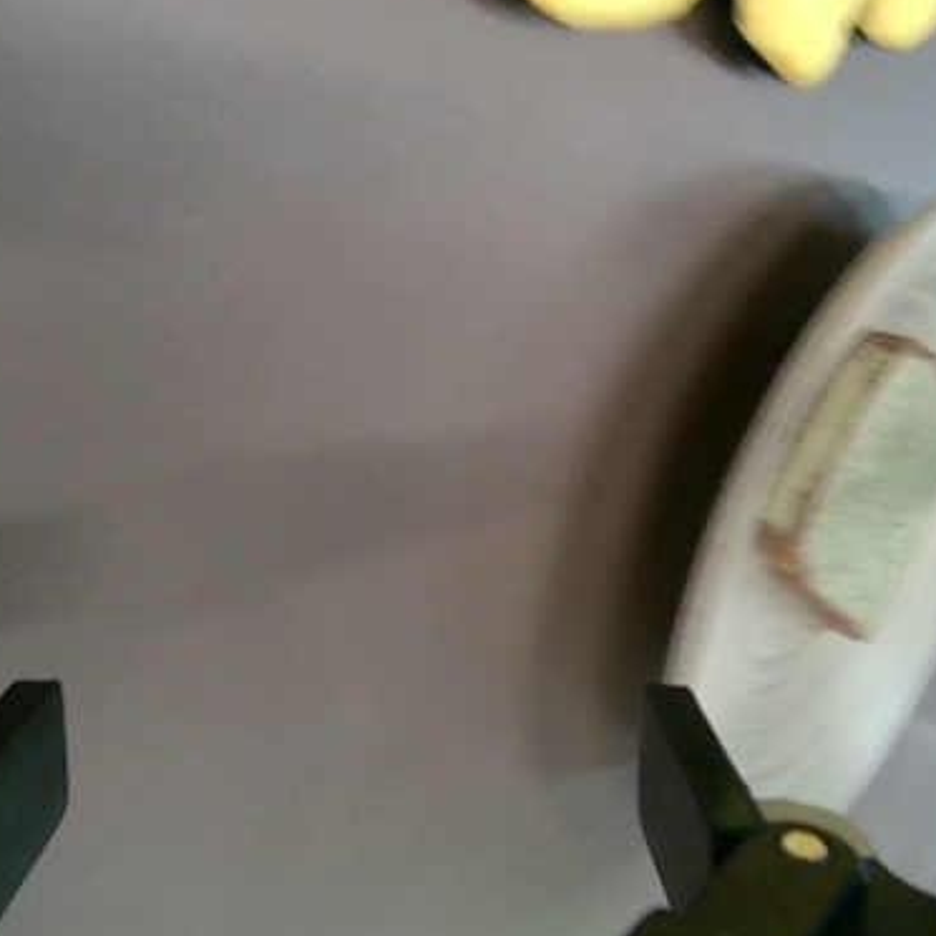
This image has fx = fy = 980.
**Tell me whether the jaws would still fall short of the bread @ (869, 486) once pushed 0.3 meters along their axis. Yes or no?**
no

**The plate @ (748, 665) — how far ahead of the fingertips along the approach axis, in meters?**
0.188 meters

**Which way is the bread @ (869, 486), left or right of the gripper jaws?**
right

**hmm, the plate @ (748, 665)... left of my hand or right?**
right

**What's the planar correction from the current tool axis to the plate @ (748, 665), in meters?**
right by 0.133 meters / down by 0.062 meters

